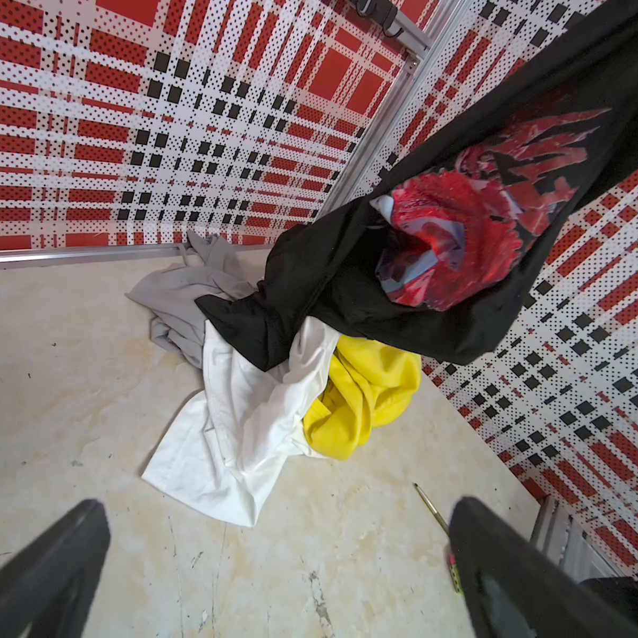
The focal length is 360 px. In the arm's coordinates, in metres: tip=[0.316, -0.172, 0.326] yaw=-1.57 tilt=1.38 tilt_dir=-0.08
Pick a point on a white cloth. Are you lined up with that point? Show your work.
White cloth: at (234, 435)
Going straight down, the gripper lands: below the picture
Offset right in the picture ≈ 0.071 m
Offset up in the picture ≈ 0.227 m
Picture right, in the arm's axes = (cos(yaw), sin(yaw)) = (cos(-1.57), sin(-1.57)) = (0.001, -1.000)
Picture up, in the arm's axes = (-sin(yaw), cos(yaw)) = (1.000, 0.001)
Move = offset right × picture right + offset up × picture up = 0.071 × (0.001, -1.000) + 0.227 × (1.000, 0.001) = (0.227, -0.071) m
Goal = tip + move = (0.316, -0.172) + (0.227, -0.071) = (0.543, -0.243) m
Distance to move = √(0.227² + (-0.071)²) = 0.238 m
Lined up (within 0.02 m)? 0.238 ≥ 0.02, so no
